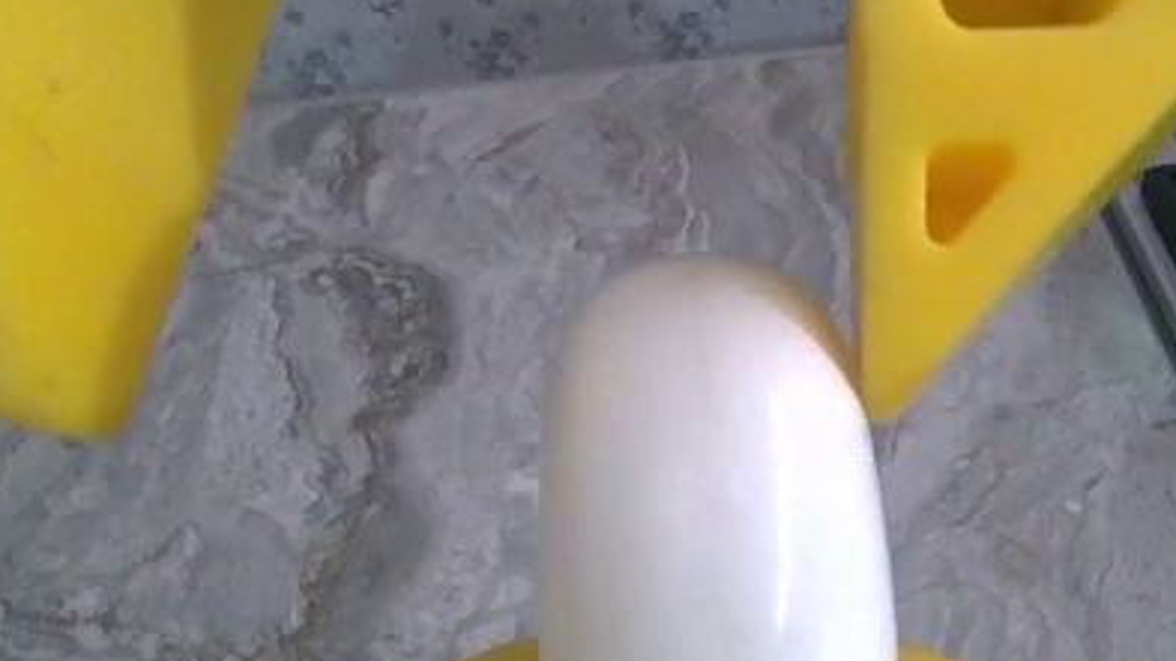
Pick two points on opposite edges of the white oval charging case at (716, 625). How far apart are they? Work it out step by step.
Real span ~ 1.9 cm
Edges: (543, 625), (896, 625)
Span in the image = 896 - 543 = 353 px
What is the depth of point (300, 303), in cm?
52.4
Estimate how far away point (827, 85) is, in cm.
61.7
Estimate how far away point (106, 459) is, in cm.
46.4
